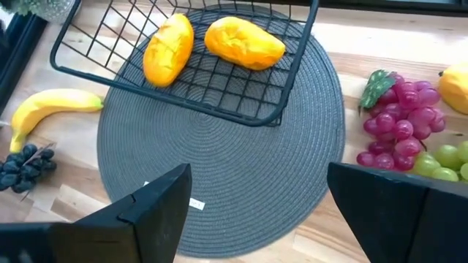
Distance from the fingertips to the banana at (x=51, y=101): 44.0 centimetres.
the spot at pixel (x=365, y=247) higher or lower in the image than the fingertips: Lower.
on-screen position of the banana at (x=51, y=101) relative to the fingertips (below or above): Above.
